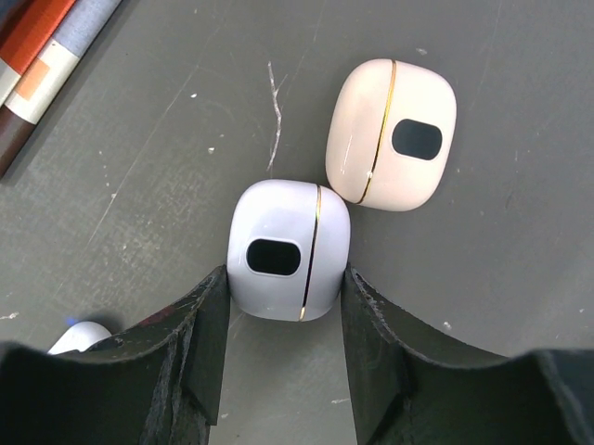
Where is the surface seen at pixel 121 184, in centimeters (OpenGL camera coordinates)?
(-6.8, 1.6, -14.1)

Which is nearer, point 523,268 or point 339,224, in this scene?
point 339,224

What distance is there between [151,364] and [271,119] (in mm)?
106

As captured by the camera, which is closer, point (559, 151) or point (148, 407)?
point (148, 407)

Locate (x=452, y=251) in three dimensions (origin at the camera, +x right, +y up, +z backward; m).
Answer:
(0.069, -0.012, -0.161)

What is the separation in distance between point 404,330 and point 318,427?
0.366 ft

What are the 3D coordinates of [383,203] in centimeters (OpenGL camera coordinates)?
(3.2, 0.8, -13.5)

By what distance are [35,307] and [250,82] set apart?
0.409 ft

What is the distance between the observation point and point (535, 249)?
0.17 m

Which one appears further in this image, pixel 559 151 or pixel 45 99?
pixel 559 151

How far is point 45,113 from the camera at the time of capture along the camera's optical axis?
13.3cm

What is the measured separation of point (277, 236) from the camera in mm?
127

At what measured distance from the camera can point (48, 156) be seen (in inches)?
5.36

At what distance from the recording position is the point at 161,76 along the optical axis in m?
0.14

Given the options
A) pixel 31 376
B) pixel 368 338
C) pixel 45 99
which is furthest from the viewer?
pixel 45 99

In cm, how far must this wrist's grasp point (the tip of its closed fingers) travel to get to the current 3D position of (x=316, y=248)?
2.6

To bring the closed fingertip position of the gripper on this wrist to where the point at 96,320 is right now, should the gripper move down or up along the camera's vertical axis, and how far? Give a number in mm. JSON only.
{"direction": "down", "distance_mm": 19}

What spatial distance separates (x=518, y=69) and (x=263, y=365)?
16.7cm

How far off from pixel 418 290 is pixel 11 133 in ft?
0.56

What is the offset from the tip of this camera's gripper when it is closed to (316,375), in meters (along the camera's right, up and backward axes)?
(0.013, -0.048, -0.015)

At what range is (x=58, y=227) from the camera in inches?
5.55

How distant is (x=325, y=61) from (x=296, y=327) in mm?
111

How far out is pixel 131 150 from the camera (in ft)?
0.46

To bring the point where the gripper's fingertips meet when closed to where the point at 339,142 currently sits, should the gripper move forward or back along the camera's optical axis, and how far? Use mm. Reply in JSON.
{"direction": "back", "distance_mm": 19}

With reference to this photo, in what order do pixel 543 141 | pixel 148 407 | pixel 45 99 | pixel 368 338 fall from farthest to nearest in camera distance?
pixel 543 141 > pixel 45 99 > pixel 368 338 > pixel 148 407

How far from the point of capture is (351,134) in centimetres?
12.7

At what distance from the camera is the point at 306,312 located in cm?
13.7
